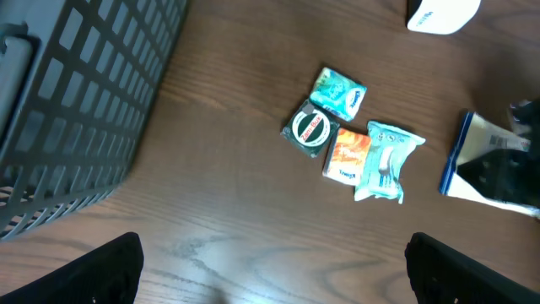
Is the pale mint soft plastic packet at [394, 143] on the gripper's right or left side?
right

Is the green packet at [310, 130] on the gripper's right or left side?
right

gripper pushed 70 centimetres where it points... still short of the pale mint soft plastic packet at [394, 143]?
nope

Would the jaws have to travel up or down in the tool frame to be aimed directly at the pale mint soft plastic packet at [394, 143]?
down

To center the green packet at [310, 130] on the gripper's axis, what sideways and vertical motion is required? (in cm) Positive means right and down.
[5.6, 7.7]

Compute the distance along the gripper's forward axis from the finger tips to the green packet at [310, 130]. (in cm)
30.5

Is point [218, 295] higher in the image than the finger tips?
nope

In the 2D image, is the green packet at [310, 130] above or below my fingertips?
above

